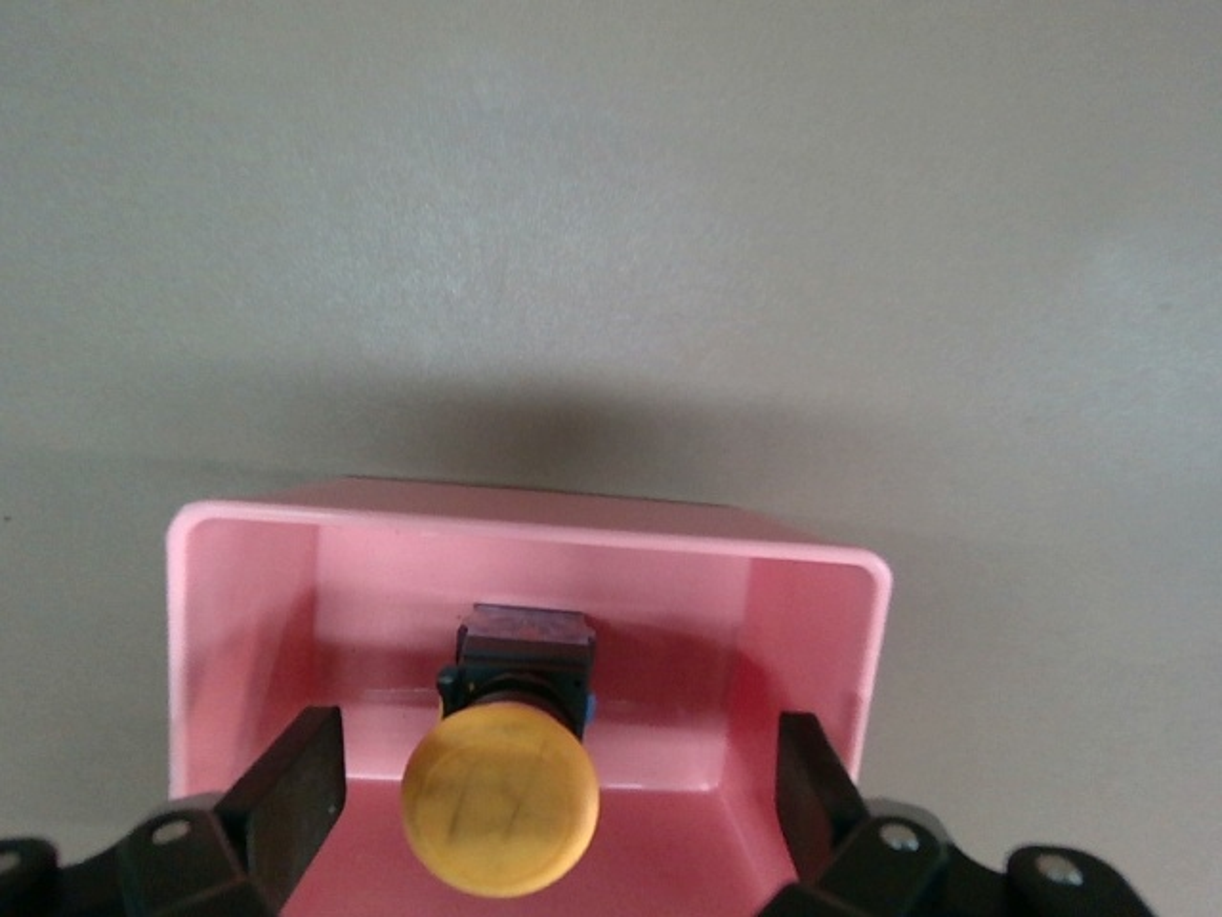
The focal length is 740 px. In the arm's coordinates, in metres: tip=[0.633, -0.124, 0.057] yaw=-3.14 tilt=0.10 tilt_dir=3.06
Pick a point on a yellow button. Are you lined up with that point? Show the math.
Yellow button: pixel (501, 799)
Spot straight below the gripper: (567, 730)
Offset right in the picture ~ -0.014 m
Offset up in the picture ~ -0.002 m
Picture right, in the arm's axes = (cos(yaw), sin(yaw)) = (cos(-3.14), sin(-3.14)) = (-1.000, -0.002)
Picture up, in the arm's axes = (-sin(yaw), cos(yaw)) = (0.002, -1.000)
Move = offset right * picture right + offset up * picture up = -0.014 * (-1.000, -0.002) + (-0.002) * (0.002, -1.000) = (0.014, 0.002) m
Target = tip + move = (0.633, -0.124) + (0.014, 0.002) = (0.647, -0.122) m
Distance to move = sqrt(0.014**2 + 0.002**2) = 0.014 m
Lined up (within 0.02 m)? 0.014 < 0.02, so yes
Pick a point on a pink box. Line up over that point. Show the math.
Pink box: pixel (251, 575)
Spot straight below the gripper: (567, 730)
Offset right in the picture ~ -0.070 m
Offset up in the picture ~ 0.034 m
Picture right, in the arm's axes = (cos(yaw), sin(yaw)) = (cos(-3.14), sin(-3.14)) = (-1.000, -0.002)
Picture up, in the arm's axes = (-sin(yaw), cos(yaw)) = (0.002, -1.000)
Move = offset right * picture right + offset up * picture up = -0.070 * (-1.000, -0.002) + 0.034 * (0.002, -1.000) = (0.070, -0.034) m
Target = tip + move = (0.633, -0.124) + (0.070, -0.034) = (0.703, -0.158) m
Distance to move = sqrt(0.070**2 + (-0.034)**2) = 0.078 m
Lined up before moving (within 0.02 m)? 0.078 >= 0.02, so no
